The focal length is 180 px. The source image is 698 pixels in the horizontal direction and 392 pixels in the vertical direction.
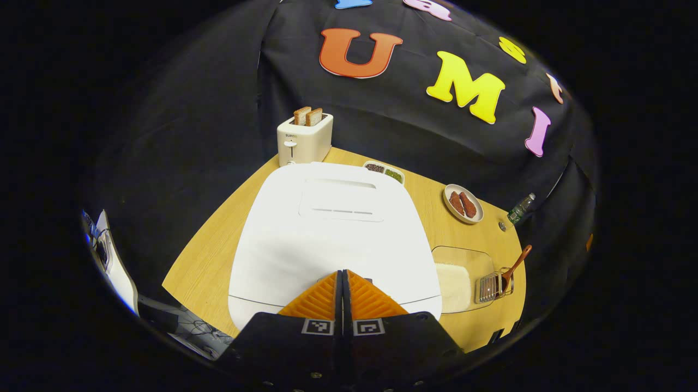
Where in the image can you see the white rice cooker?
(332, 234)

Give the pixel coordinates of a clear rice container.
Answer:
(463, 278)

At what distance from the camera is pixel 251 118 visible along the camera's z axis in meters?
0.595

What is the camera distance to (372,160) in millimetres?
681

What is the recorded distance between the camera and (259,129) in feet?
2.184

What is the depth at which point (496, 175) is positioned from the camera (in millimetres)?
675

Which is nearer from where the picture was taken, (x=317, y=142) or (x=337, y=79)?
(x=317, y=142)

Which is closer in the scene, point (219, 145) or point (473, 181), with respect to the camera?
point (219, 145)

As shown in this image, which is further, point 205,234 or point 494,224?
point 494,224

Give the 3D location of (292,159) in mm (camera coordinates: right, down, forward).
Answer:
(-167, -128, 488)

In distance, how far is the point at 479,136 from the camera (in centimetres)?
55.4

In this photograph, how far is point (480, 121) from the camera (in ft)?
1.661

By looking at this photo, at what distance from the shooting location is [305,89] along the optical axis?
0.567 meters

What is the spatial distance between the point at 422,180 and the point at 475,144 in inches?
13.03

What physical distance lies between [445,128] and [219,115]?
0.900m

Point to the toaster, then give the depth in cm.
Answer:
(304, 140), 43.3 cm

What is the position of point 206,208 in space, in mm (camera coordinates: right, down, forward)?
(-666, 59, 618)

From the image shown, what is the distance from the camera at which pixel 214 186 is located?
0.616 meters

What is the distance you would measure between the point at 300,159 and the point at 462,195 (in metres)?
0.636

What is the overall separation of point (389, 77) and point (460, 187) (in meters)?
0.590
